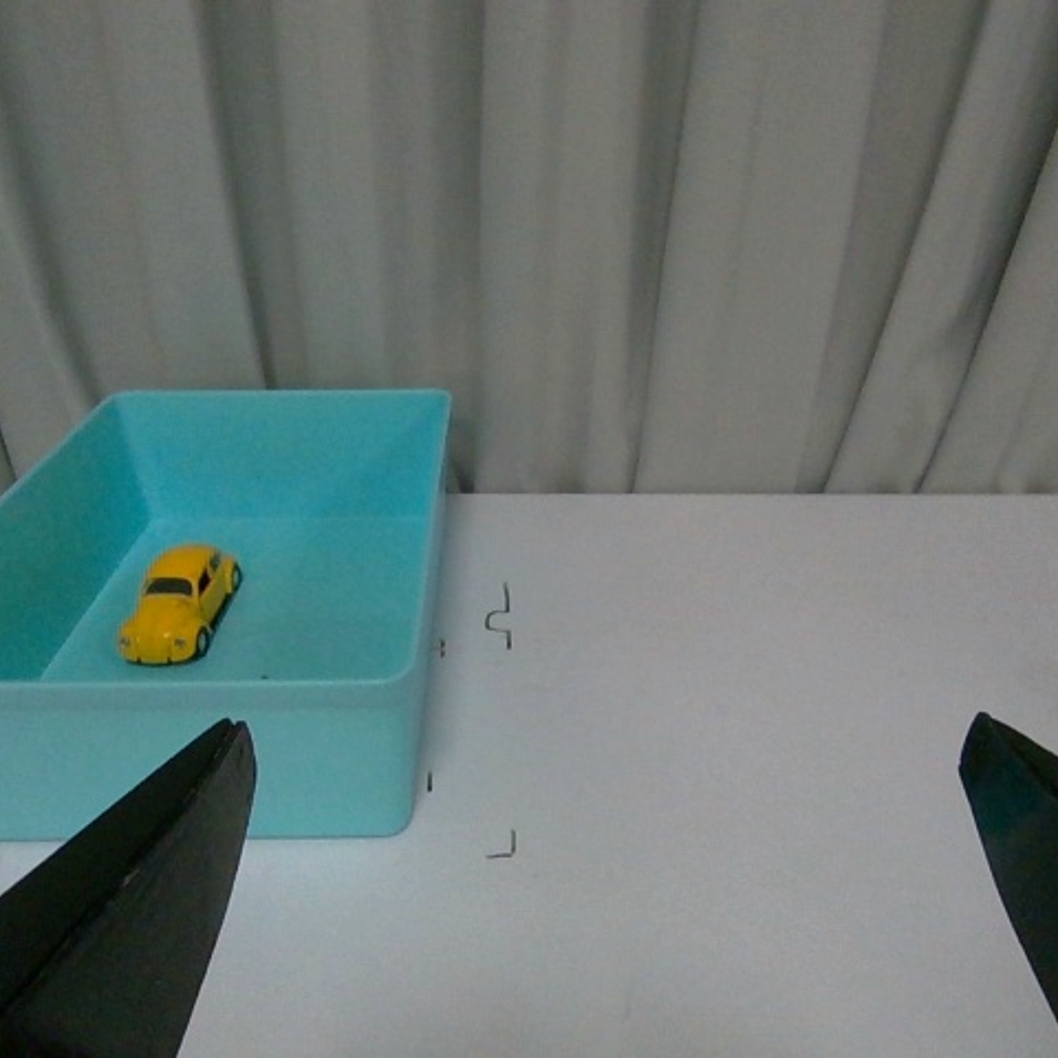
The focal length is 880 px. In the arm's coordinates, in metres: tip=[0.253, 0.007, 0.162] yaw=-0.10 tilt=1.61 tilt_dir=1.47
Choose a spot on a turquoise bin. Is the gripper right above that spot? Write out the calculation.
Turquoise bin: at (384, 728)
Going straight down, the gripper lands: below the picture
Gap right in the picture ~ -0.057 m
Gap up in the picture ~ 0.200 m
Picture right, in the arm's axes = (cos(yaw), sin(yaw)) = (cos(-0.10), sin(-0.10)) = (0.995, -0.100)
Picture up, in the arm's axes = (-sin(yaw), cos(yaw)) = (0.100, 0.995)
Move = gap right * picture right + gap up * picture up = -0.057 * (0.995, -0.100) + 0.200 * (0.100, 0.995) = (-0.037, 0.205) m
Goal = tip + move = (0.253, 0.007) + (-0.037, 0.205) = (0.216, 0.212) m
Length of the move = sqrt((-0.037)**2 + 0.205**2) = 0.208 m
Lined up (within 0.02 m)? 0.208 >= 0.02, so no
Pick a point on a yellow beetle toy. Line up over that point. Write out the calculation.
Yellow beetle toy: at (177, 607)
Going straight down, the gripper lands: below the picture
Gap right in the picture ~ -0.195 m
Gap up in the picture ~ 0.345 m
Picture right, in the arm's axes = (cos(yaw), sin(yaw)) = (cos(-0.10), sin(-0.10)) = (0.995, -0.100)
Picture up, in the arm's axes = (-sin(yaw), cos(yaw)) = (0.100, 0.995)
Move = gap right * picture right + gap up * picture up = -0.195 * (0.995, -0.100) + 0.345 * (0.100, 0.995) = (-0.160, 0.363) m
Goal = tip + move = (0.253, 0.007) + (-0.160, 0.363) = (0.093, 0.370) m
Length of the move = sqrt((-0.160)**2 + 0.363**2) = 0.397 m
Lined up before the move (within 0.02 m)? 0.397 >= 0.02, so no
